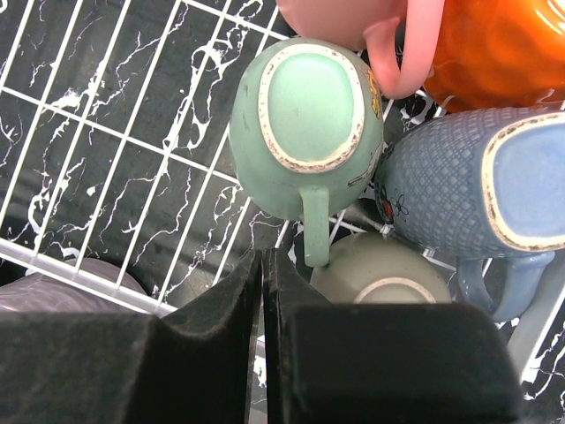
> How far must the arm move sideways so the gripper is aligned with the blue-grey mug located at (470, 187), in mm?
It comes to 68 millimetres to the right.
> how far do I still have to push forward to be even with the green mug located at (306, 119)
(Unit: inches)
About 1.1 inches, forward only.
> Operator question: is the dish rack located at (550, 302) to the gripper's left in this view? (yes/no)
no
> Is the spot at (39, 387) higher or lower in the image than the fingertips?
In the image, the spot at (39, 387) appears lower than the fingertips.
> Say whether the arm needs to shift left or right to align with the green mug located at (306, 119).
Pretty sure it's right.
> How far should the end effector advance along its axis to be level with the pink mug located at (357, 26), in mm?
Around 91 millimetres forward.
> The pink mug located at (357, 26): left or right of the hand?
Right!
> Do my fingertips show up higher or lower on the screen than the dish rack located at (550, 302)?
The fingertips are higher in the camera image.
